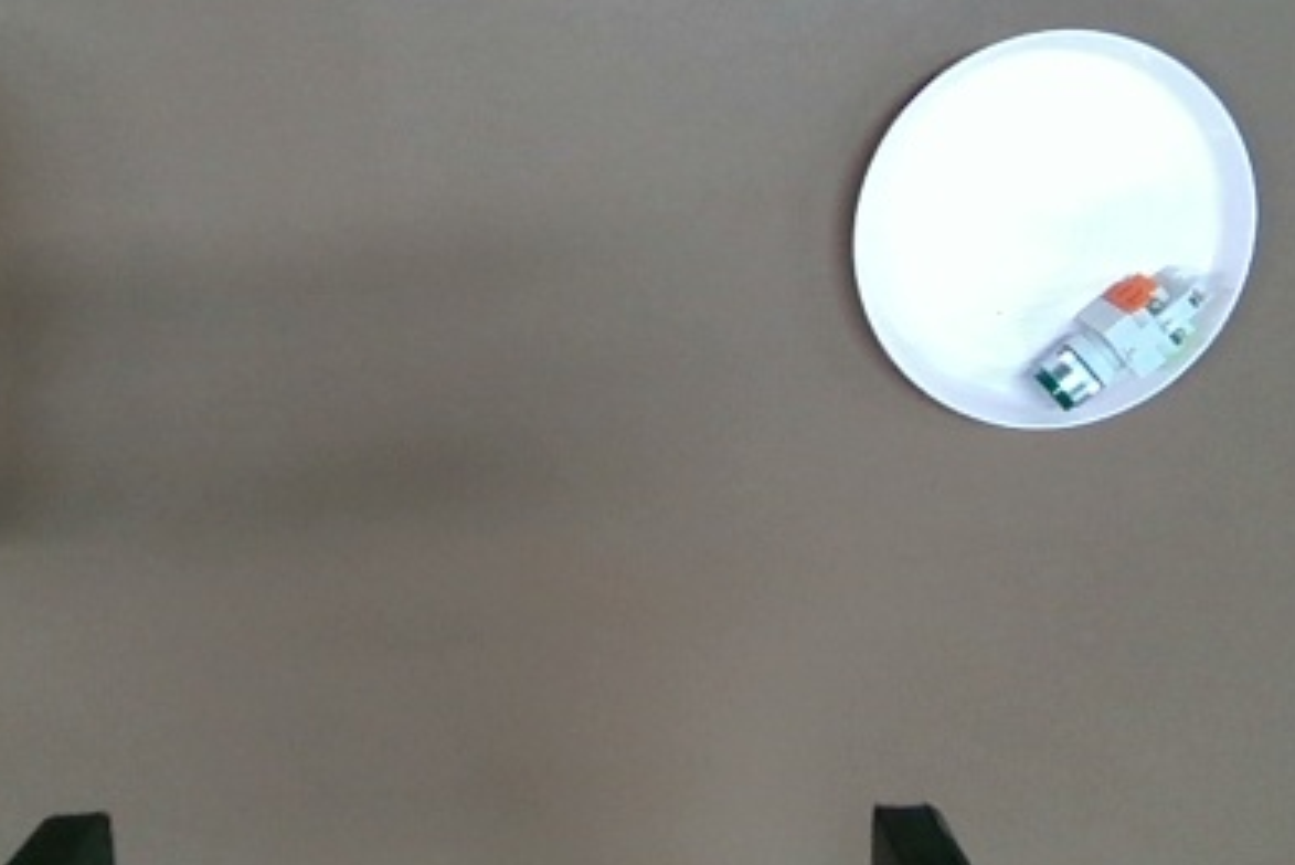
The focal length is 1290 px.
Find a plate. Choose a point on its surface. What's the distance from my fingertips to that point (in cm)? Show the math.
Where the fingertips would meet: pixel (496, 833), depth ≈ 16.4 cm
Plate: pixel (1071, 160), depth ≈ 59.3 cm
Ahead = object depth - fingertip depth = 59.3 - 16.4 = 42.9 cm
Right of the fingertips ≈ 23.8 cm
Down from the fingertips ≈ -15.5 cm
Total distance = √(ahead² + right² + down²) = √(42.9² + 23.8² + (-15.5)²) = 51.4 cm
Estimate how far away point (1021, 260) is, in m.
0.604
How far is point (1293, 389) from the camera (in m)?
0.622
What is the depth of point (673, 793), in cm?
68.1
